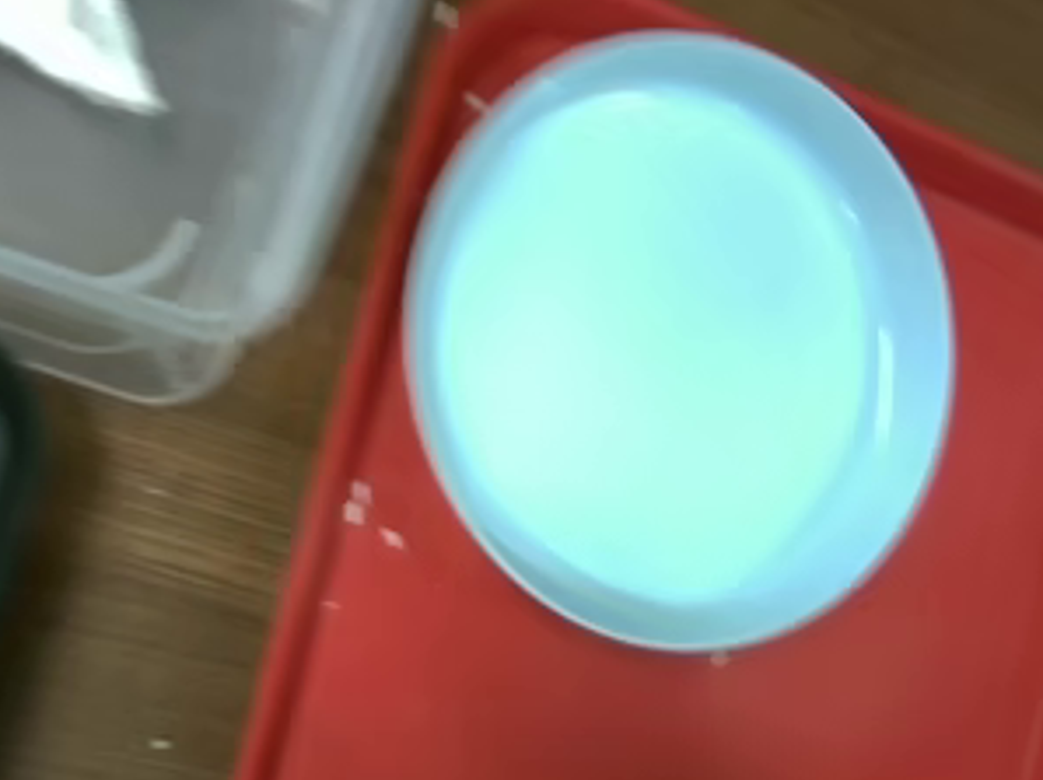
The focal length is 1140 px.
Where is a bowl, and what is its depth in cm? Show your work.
Pixel: (677, 348)
Opposite edges: (679, 36), (679, 648)
Size in the image = 648 - 36 = 612 px
Actual size ≈ 18.3 cm
Depth = focal length × actual size / size in the image = 1140 × 18.3 / 612 = 34.1 cm
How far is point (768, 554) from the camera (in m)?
0.370
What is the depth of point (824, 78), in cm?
36.8
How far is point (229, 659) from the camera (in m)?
0.329
